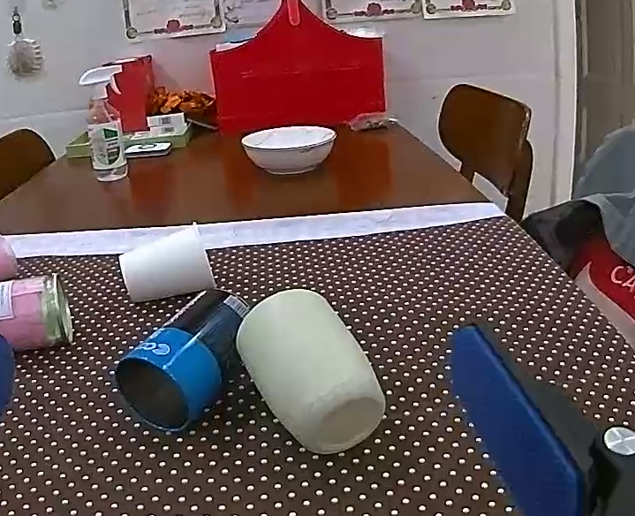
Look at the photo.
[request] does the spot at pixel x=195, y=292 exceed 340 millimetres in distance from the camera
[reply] Yes
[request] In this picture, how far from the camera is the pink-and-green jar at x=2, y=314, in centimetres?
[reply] Approximately 42.4 centimetres
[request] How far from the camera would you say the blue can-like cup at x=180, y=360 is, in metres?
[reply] Approximately 0.358 metres
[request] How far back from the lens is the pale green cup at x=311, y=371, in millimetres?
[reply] Approximately 341 millimetres
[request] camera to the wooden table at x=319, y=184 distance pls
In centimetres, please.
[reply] Approximately 87.8 centimetres
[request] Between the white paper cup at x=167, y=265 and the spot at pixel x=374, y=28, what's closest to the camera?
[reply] The white paper cup at x=167, y=265
